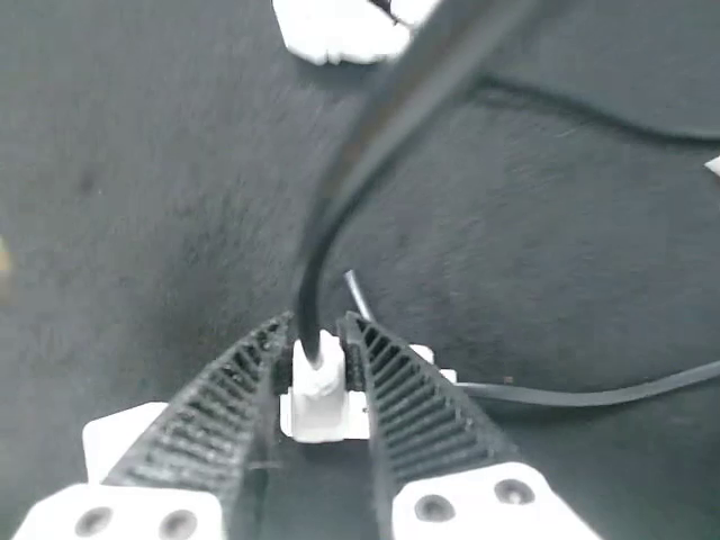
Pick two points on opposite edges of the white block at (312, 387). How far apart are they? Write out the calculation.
Real size ≈ 1.2 cm
Endpoints: (291, 387), (344, 387)
Apparent size = 344 - 291 = 53 px
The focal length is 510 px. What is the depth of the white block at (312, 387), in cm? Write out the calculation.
Distance from the camera = focal length * real size / apparent size = 510 * 1.2 / 53 = 11.5 cm
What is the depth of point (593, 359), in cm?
17.5
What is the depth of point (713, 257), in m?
0.18
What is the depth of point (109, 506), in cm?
7.2
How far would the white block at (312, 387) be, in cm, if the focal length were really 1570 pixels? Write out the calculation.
Distance from the camera = focal length * real size / apparent size = 1570 * 1.2 / 53 = 35.5 cm
